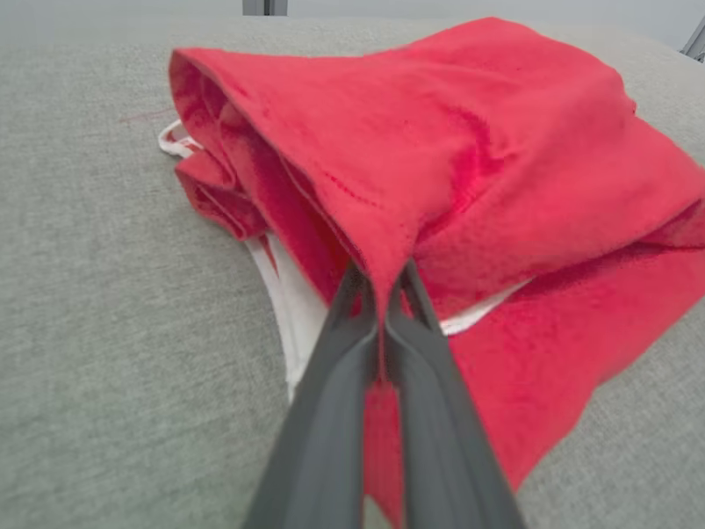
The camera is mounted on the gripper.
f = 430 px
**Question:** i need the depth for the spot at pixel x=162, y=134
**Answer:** Roughly 17.9 cm.

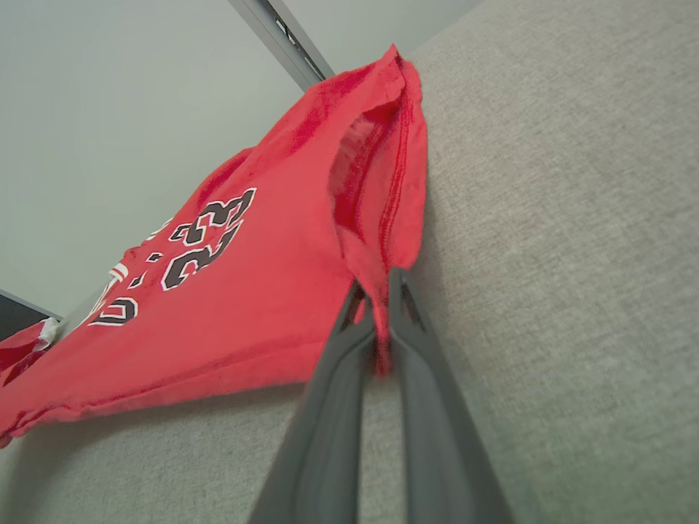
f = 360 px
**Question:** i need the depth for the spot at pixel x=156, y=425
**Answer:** Roughly 20.4 cm.

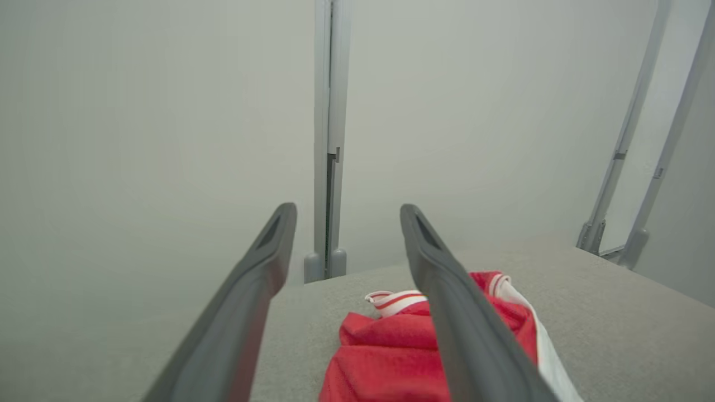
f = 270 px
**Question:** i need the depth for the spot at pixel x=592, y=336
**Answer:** Roughly 30.5 cm.

